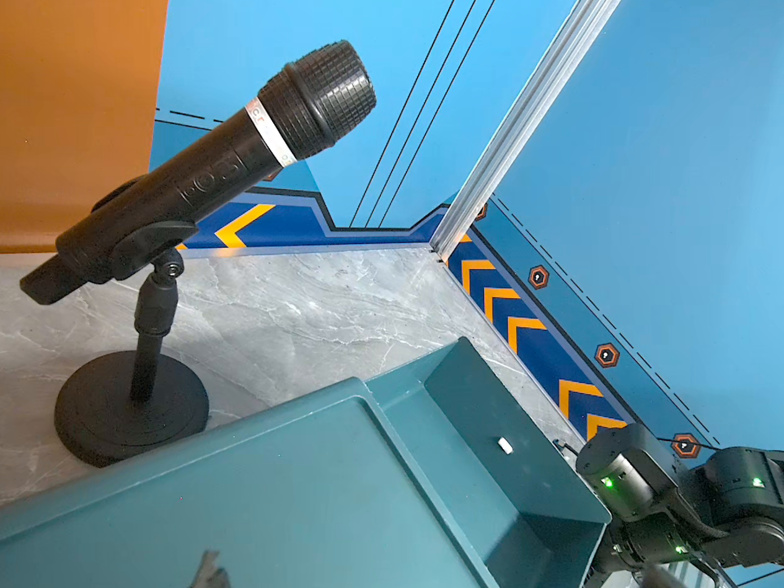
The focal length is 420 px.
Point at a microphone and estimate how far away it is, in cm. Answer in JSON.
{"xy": [317, 100], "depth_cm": 23.1}
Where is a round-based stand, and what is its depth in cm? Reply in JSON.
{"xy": [106, 428], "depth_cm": 35.0}
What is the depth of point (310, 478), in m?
0.20
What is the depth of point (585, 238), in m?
0.77
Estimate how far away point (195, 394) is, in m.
0.41
